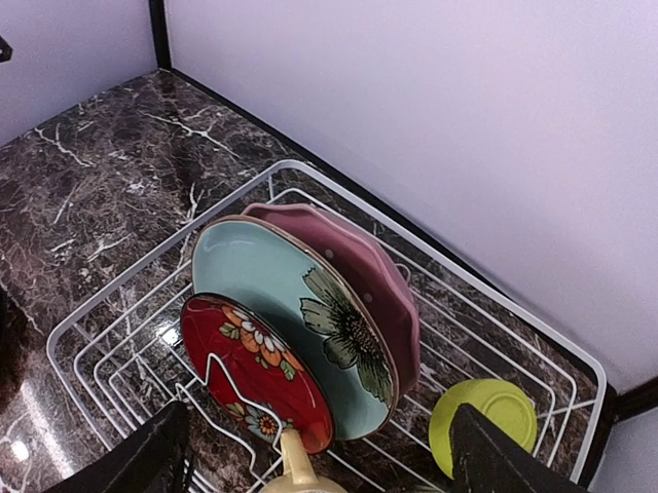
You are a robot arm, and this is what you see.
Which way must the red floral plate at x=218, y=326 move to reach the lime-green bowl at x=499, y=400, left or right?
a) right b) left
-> a
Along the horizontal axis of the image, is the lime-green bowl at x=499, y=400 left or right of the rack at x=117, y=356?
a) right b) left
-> a
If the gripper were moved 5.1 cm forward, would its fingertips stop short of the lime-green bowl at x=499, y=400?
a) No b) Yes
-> b
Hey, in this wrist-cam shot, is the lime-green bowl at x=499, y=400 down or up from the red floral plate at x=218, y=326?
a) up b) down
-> b
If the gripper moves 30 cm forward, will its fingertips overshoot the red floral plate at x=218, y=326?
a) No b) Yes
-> b
